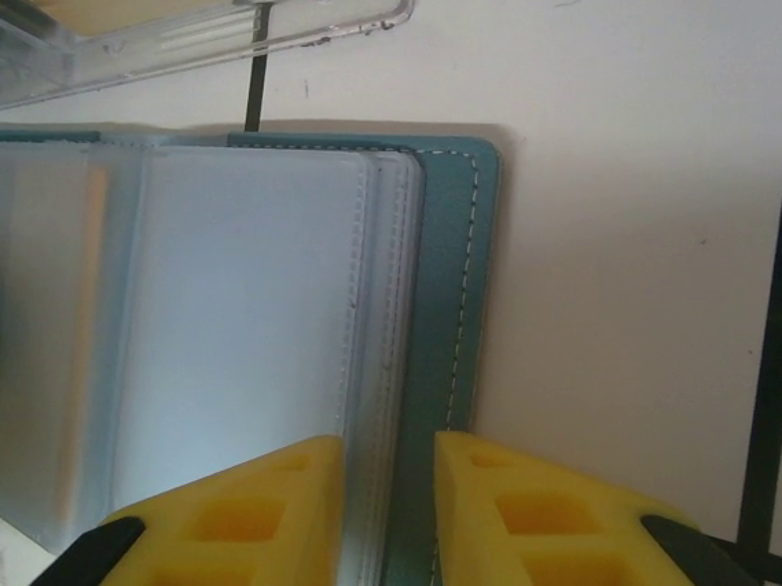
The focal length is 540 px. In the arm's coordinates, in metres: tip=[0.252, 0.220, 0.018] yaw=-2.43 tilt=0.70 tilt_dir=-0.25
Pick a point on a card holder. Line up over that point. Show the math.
Card holder: pixel (254, 323)
Where the gripper would land: (391, 460)
Error right in the picture ≈ -0.026 m
Error up in the picture ≈ 0.024 m
Picture right, in the arm's axes = (cos(yaw), sin(yaw)) = (cos(-2.43), sin(-2.43)) = (-0.757, -0.653)
Picture up, in the arm's axes = (-sin(yaw), cos(yaw)) = (0.653, -0.757)
Move = error right × picture right + error up × picture up = -0.026 × (-0.757, -0.653) + 0.024 × (0.653, -0.757) = (0.035, -0.001) m
New position = tip + move = (0.252, 0.220) + (0.035, -0.001) = (0.287, 0.219) m
Length of the move = √(0.035² + (-0.001)²) = 0.035 m
Already lined up (within 0.02 m)? 0.035 ≥ 0.02, so no
